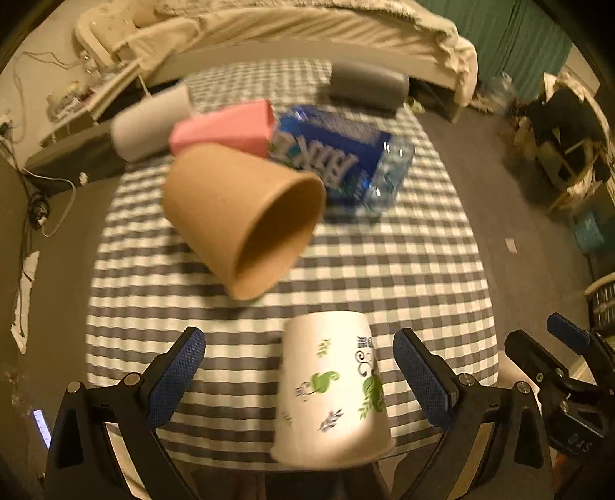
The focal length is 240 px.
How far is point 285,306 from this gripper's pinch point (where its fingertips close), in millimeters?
42

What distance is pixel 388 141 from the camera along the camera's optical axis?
0.484ft

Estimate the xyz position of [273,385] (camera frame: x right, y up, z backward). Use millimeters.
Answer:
(-18, -86, -150)

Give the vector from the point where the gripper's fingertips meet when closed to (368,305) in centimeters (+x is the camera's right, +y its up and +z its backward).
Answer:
(5.4, 0.3, -4.2)

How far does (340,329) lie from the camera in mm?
116

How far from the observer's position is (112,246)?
18.4cm

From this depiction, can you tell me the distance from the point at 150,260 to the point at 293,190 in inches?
5.44

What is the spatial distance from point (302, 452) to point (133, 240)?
22.0 cm

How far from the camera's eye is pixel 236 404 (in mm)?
143

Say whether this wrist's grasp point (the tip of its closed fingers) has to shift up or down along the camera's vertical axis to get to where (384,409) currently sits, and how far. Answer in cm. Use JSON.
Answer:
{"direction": "down", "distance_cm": 4.0}

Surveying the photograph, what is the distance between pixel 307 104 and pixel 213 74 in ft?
0.72

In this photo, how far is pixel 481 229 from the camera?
79.3 cm

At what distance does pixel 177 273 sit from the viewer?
17.7 centimetres

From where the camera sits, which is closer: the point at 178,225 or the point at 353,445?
the point at 353,445

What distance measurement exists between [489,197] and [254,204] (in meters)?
1.28

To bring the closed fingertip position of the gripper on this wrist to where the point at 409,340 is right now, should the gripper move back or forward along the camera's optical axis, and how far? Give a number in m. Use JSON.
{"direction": "back", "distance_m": 0.037}

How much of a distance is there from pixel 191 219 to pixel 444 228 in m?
0.22

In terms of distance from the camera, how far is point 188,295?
171mm

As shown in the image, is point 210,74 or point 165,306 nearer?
point 165,306

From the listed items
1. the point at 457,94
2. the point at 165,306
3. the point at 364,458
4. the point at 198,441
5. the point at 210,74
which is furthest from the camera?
the point at 457,94

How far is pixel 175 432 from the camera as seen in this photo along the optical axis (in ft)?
0.43

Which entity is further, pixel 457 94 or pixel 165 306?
pixel 457 94

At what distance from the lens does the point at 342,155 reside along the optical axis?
0.507ft

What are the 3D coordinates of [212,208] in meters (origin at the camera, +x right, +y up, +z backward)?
(-0.044, 0.028, -0.113)

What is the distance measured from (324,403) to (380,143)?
0.541 feet

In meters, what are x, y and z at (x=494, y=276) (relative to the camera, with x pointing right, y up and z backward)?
(0.797, -0.052, -0.716)

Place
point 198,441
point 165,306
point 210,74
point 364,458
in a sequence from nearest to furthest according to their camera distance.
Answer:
point 364,458 → point 198,441 → point 165,306 → point 210,74
